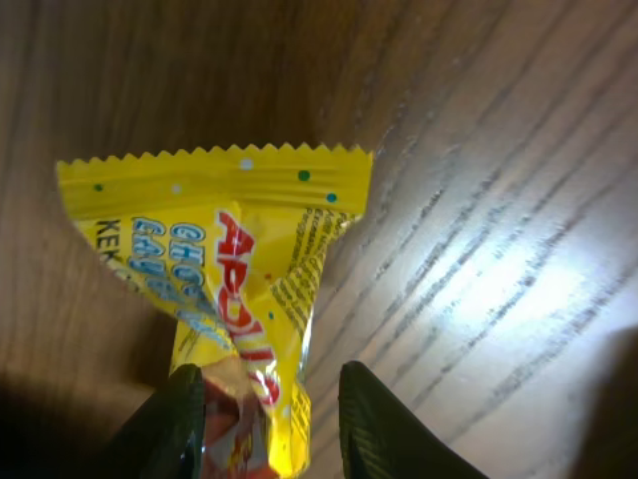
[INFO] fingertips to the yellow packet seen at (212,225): 42 mm.
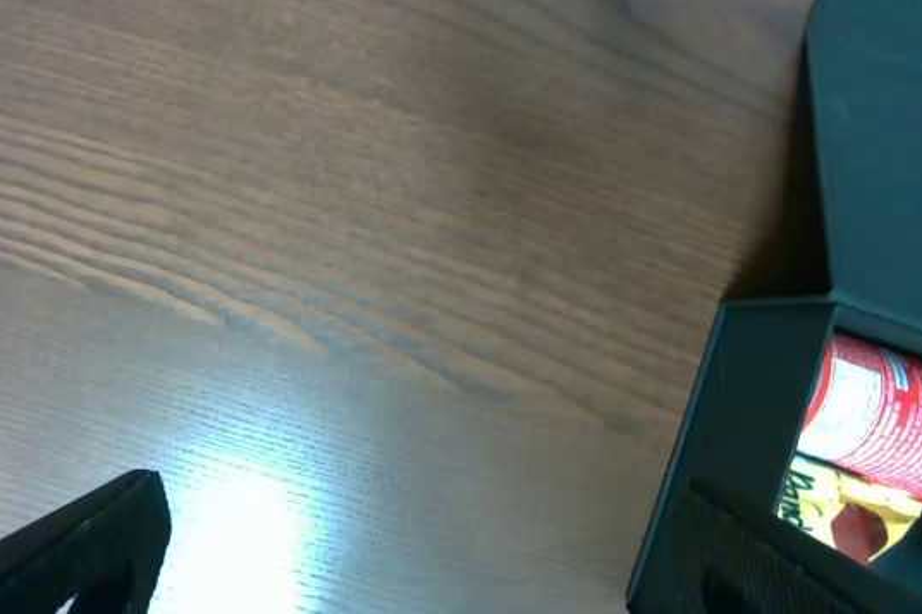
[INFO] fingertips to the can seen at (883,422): 258 mm.
